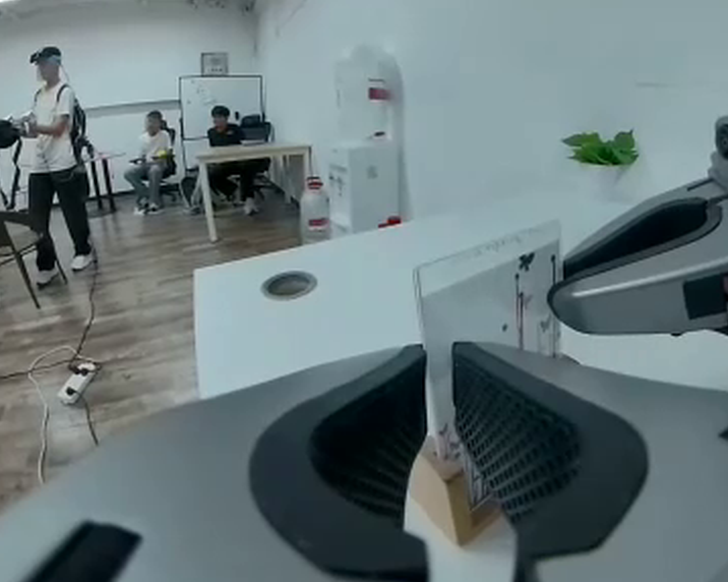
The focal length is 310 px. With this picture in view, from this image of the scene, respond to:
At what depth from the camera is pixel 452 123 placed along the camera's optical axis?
1.01m

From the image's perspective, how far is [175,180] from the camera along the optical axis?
3.59m

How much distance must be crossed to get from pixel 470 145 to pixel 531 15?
49.6 cm

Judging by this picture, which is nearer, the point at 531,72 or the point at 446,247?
the point at 446,247

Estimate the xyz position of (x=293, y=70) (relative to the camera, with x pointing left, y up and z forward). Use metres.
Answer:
(0.726, 1.907, 2.326)

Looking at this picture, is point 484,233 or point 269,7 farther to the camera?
point 269,7

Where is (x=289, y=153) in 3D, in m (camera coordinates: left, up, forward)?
(0.635, 1.066, 2.336)

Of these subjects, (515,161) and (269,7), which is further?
(269,7)

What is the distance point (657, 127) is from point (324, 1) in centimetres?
225.2

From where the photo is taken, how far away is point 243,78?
3252mm

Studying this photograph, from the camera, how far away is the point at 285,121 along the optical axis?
9.219ft

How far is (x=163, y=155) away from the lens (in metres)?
3.10

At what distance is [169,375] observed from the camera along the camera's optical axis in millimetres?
1244

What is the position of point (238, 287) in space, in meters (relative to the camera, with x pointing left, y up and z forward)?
(0.156, -0.001, 0.393)

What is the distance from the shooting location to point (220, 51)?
3345 mm

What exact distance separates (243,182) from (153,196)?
107.8 centimetres

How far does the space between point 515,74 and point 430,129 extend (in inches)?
18.23

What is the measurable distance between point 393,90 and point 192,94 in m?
3.18

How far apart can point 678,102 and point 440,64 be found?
2.856ft

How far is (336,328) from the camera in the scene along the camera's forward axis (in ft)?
1.05

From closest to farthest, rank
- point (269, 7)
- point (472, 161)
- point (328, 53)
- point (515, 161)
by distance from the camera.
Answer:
point (515, 161) → point (472, 161) → point (328, 53) → point (269, 7)

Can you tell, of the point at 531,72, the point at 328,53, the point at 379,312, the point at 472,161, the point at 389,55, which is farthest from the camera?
the point at 328,53

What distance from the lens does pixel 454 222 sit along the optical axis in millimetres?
564
